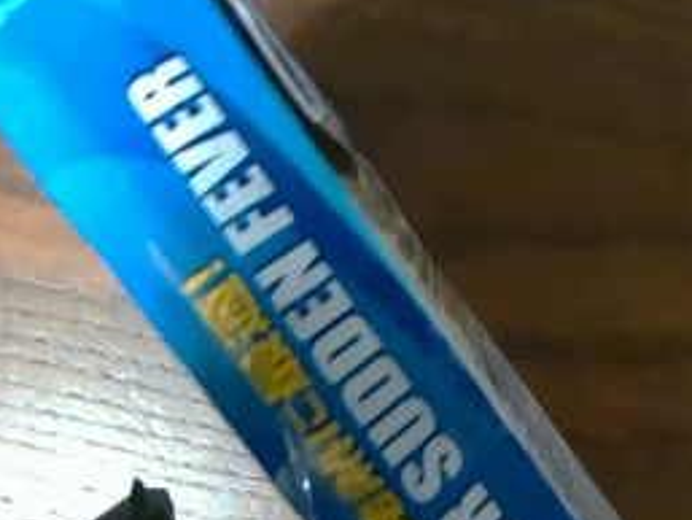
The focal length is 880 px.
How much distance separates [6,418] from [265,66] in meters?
0.14

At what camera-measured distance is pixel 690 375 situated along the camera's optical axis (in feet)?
0.58

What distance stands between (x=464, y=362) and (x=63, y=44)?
0.04 meters

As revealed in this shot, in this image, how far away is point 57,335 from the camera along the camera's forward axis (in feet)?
0.63

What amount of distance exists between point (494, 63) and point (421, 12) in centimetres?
1.8

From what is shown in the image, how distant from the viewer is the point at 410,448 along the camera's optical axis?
0.237ft

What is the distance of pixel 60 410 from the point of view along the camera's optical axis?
0.19m

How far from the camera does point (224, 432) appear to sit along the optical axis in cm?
19.0

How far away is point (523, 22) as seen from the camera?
176 millimetres

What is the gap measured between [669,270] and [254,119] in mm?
128

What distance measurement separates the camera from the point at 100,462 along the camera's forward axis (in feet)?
0.64

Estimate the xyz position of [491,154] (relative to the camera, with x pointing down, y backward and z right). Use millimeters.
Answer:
(-22, -179, 30)

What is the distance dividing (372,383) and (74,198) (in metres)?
0.03

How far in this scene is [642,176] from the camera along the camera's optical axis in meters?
0.17

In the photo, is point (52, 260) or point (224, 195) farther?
point (52, 260)

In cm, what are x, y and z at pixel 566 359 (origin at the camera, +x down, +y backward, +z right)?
(2.1, -18.0, 4.7)

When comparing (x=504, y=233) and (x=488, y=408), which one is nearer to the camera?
(x=488, y=408)

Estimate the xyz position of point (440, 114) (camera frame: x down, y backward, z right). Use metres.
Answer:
(-0.030, -0.179, 0.020)

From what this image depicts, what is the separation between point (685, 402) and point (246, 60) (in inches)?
5.49

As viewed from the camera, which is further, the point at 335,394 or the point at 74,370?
the point at 74,370

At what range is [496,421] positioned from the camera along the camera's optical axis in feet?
0.24
